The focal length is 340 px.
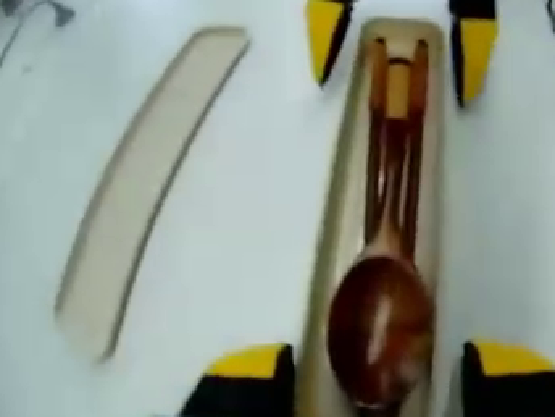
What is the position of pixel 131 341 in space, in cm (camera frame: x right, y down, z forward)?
(-8.3, 6.9, 16.1)

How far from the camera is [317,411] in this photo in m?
0.13

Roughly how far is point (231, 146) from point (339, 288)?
10.6 cm

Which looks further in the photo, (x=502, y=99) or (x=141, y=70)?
(x=141, y=70)

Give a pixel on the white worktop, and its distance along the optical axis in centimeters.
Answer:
[228,217], 17.4 centimeters

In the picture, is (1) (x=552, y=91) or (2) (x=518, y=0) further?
(2) (x=518, y=0)

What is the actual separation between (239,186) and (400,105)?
0.323ft

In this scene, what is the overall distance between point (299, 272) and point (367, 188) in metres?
0.05

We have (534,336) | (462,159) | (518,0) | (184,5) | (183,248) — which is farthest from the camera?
(184,5)

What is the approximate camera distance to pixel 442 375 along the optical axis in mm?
117

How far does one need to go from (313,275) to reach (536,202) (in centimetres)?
11.8

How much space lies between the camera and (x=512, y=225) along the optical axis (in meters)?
0.13

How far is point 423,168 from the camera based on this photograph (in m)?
0.16

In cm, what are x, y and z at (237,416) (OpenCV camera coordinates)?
(-1.3, 4.9, 7.0)

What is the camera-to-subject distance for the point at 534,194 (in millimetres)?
135

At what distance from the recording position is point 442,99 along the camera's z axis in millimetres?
171

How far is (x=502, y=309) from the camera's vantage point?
0.394 ft

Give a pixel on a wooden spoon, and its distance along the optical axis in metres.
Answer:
(379, 322), 0.107 metres

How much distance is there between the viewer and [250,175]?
0.592 feet
